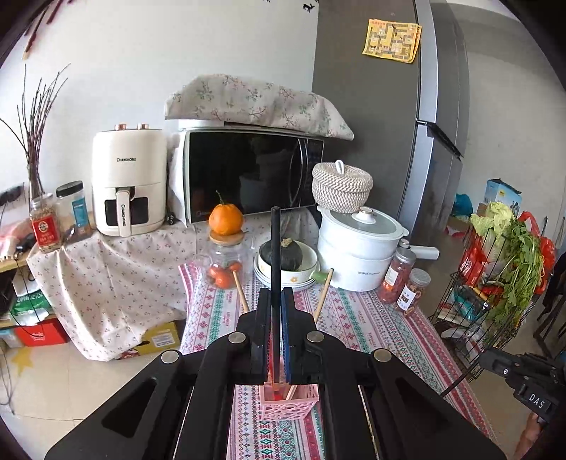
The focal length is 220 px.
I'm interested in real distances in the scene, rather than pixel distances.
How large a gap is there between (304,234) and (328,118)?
45.6 centimetres

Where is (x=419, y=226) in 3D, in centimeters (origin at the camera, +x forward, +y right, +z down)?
(72.3, 56.3, -4.8)

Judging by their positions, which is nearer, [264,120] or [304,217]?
[264,120]

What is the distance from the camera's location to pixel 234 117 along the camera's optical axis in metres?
0.467

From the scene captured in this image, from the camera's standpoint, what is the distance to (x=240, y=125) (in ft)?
1.694

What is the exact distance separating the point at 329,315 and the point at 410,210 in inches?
19.05

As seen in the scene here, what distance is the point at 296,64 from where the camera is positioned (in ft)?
2.693

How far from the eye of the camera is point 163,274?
2.009 feet

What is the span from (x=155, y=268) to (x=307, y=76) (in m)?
1.102

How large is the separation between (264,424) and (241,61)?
1.162 meters

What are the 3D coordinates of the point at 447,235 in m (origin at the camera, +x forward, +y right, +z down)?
(2.188, 2.219, -0.044)

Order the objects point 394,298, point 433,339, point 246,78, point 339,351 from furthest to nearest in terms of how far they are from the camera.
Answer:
point 394,298
point 246,78
point 433,339
point 339,351

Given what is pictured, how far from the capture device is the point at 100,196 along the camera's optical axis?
434mm

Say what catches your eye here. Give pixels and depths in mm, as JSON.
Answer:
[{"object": "holder", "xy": [289, 404], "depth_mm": 218}, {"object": "black chopstick", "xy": [275, 255], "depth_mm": 143}]

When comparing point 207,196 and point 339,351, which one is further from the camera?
point 207,196

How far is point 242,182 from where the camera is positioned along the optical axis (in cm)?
60.7

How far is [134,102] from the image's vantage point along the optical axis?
22.22 inches

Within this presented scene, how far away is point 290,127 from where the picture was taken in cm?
58.5
